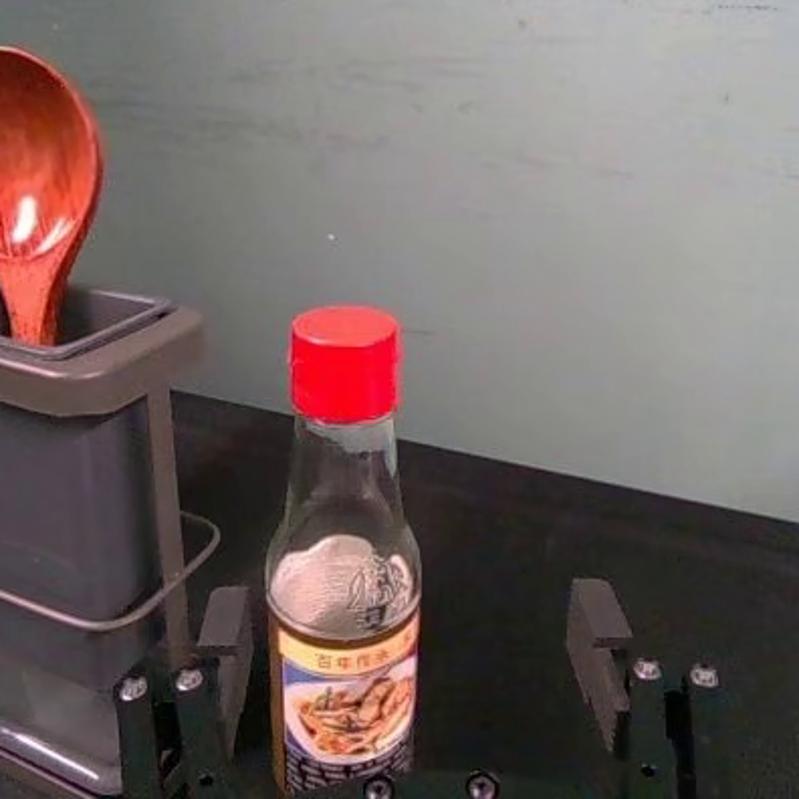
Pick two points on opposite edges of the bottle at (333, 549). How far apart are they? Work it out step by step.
Actual size ≈ 4.2 cm
Opposite edges: (269, 552), (417, 546)
Apparent size = sqrt((417 - 269)^2 + (552 - 546)^2) = 148 px
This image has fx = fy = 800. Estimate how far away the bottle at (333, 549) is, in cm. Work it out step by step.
Distance from the camera = focal length * actual size / apparent size = 800 * 4.2 / 148 = 22.7 cm
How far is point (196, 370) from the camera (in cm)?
93.8
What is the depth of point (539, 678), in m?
0.329
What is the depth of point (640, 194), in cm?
68.7
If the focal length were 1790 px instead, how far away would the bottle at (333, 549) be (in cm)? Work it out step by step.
Distance from the camera = focal length * actual size / apparent size = 1790 * 4.2 / 148 = 50.8 cm
